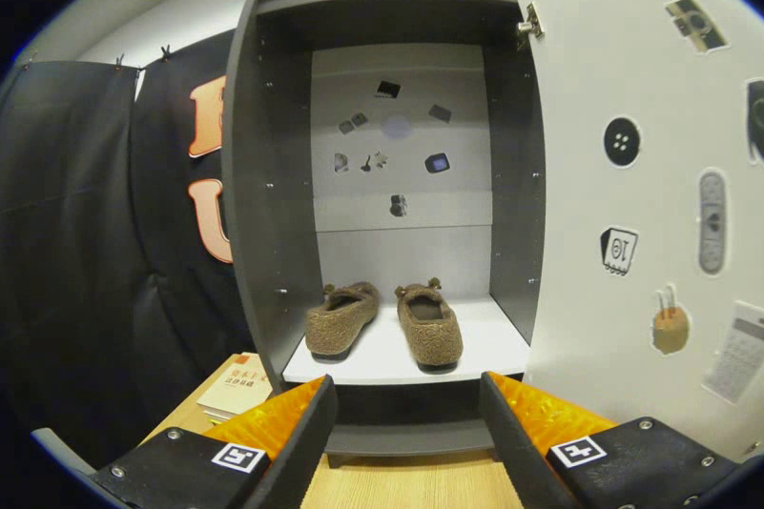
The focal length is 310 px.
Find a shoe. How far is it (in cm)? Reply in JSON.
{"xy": [423, 306], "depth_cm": 47.4}
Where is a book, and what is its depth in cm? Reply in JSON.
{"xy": [240, 389], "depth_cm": 53.5}
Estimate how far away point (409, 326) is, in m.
0.39
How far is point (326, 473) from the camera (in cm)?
42.5
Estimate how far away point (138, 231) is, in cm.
76.6
